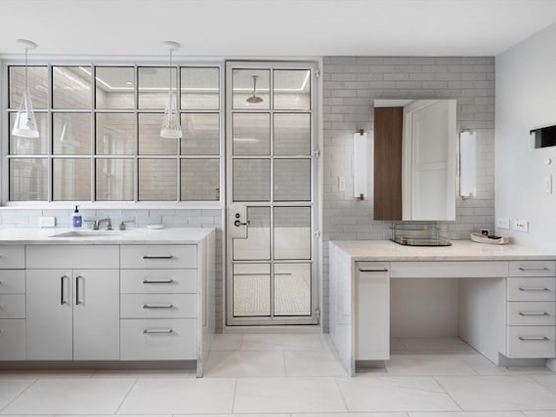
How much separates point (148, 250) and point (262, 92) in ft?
6.05

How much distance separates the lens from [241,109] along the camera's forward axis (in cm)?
363

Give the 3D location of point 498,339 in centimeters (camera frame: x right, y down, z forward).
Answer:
(165, 98, 295)

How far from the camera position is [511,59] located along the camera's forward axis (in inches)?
131

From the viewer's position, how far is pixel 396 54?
3.49 m

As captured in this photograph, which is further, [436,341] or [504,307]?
[436,341]

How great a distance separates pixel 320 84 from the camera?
3584 millimetres

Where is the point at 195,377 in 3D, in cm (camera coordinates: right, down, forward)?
(-59, 122, 277)

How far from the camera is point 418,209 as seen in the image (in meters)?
3.50

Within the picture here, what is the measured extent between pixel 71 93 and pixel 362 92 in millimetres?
2688

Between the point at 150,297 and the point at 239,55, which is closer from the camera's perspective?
the point at 150,297

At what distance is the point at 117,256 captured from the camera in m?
2.74

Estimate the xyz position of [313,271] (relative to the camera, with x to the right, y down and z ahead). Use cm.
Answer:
(33, 60, 368)

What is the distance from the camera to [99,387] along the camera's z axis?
8.56 ft

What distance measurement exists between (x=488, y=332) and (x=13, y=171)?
4334 millimetres

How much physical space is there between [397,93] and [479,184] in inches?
43.7

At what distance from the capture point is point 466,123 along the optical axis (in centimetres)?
355

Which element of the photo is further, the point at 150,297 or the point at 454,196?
the point at 454,196

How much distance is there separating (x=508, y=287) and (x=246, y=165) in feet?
7.62

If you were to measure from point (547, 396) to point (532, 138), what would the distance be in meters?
1.84

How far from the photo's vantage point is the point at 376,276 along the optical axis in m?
2.76
